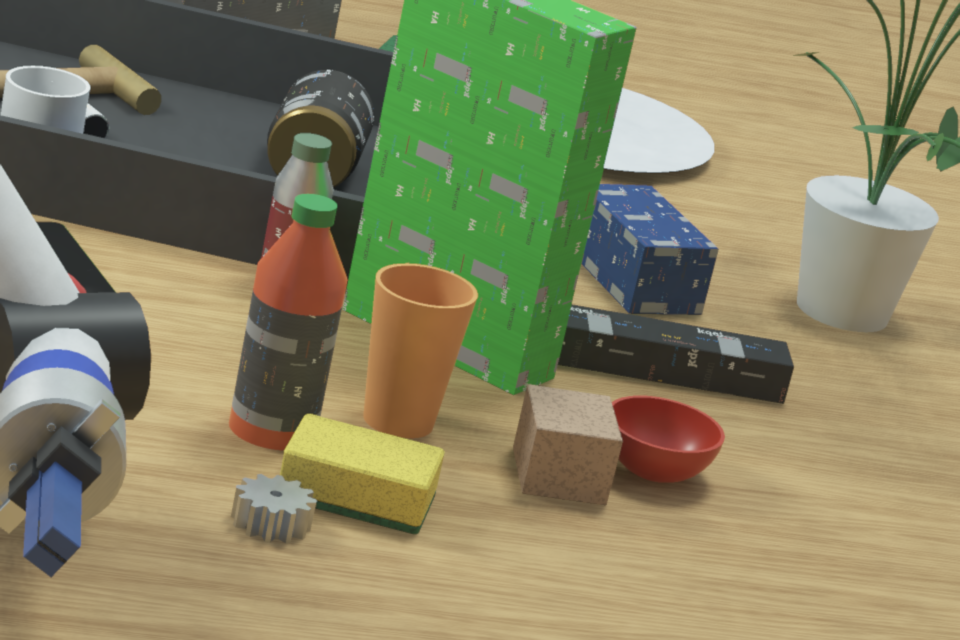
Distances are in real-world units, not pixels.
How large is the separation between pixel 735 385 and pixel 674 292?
150 millimetres

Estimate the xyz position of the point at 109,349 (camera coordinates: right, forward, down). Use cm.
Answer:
(-23.8, 174.3, 1.9)

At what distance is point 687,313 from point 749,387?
6.10 inches

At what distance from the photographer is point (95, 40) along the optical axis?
8.482 ft

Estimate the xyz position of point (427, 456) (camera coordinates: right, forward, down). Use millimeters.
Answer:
(-37, 1892, 95)

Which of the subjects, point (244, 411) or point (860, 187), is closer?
point (244, 411)

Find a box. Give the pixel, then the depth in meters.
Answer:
(494, 167), 2.067 meters

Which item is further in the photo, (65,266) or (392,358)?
(65,266)

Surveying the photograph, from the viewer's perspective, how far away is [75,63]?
2.581m

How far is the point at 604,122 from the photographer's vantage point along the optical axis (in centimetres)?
204.9

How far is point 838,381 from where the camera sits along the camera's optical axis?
225.9 centimetres

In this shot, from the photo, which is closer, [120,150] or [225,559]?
[225,559]

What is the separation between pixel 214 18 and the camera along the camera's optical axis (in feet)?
8.418

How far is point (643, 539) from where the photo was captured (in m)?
1.928

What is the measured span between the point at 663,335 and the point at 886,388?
0.701 feet

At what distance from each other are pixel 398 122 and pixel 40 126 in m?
0.312

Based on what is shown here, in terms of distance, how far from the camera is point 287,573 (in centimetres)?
178.1

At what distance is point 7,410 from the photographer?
1.604 meters
